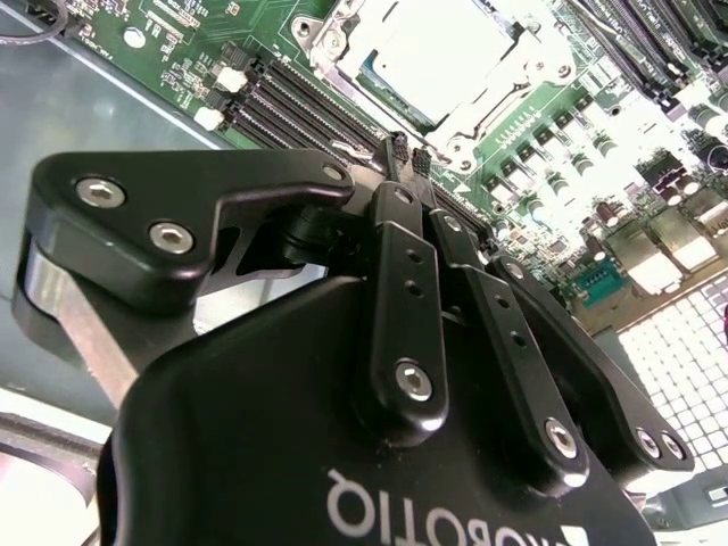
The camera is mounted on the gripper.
1. distance camera the thin silvery metal cpu cover near (502,98)
~18.9 cm
2. distance camera the small flat square cpu near (438,56)
~17.7 cm
3. distance camera pixel (50,402)
~9.2 cm
4. distance camera pixel (509,307)
~10.4 cm
5. distance camera pixel (151,184)
~8.4 cm
6. distance camera pixel (176,21)
~17.8 cm
7. What's the z-distance of pixel (73,355) from the camera?
~8.5 cm
8. How far back from the lens is pixel (88,115)?
~16.8 cm
